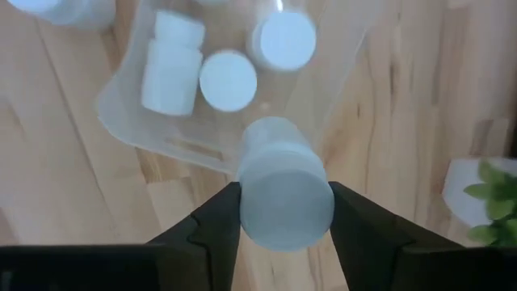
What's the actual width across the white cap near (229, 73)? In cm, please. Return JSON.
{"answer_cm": 3.5}
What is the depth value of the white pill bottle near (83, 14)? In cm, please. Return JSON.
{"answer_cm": 16.9}
